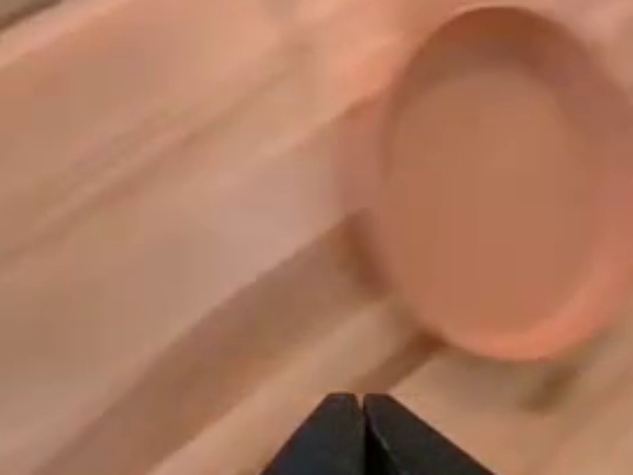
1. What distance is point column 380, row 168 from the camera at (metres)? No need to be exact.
Roughly 0.39m from the viewpoint.
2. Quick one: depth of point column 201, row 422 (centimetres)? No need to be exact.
It's 34cm away.
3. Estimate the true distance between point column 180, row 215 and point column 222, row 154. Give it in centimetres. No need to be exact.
It's about 4cm.
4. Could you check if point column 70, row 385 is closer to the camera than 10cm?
no
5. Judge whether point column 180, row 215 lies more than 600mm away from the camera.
no
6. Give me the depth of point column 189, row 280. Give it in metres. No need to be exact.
Point column 189, row 280 sits about 0.34m away.
